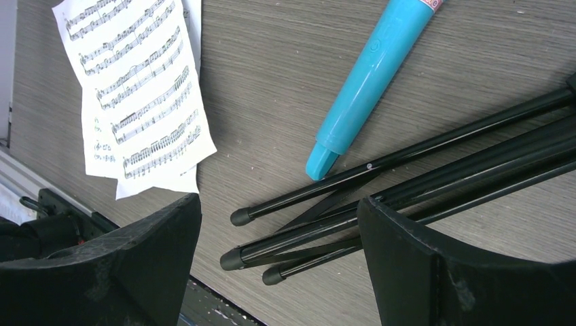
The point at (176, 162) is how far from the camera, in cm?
The camera is separated from the point at (176, 162) by 36.5 centimetres.

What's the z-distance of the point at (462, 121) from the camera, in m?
The estimated depth of the point at (462, 121) from the camera is 0.239 metres.

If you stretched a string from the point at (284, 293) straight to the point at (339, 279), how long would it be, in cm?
The distance of the point at (284, 293) from the point at (339, 279) is about 6.9 centimetres.

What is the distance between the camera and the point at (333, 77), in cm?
The point at (333, 77) sits 27.8 centimetres from the camera.

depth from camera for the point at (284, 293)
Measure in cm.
The depth of the point at (284, 293) is 33.0 centimetres.

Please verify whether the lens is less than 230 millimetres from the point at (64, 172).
No.

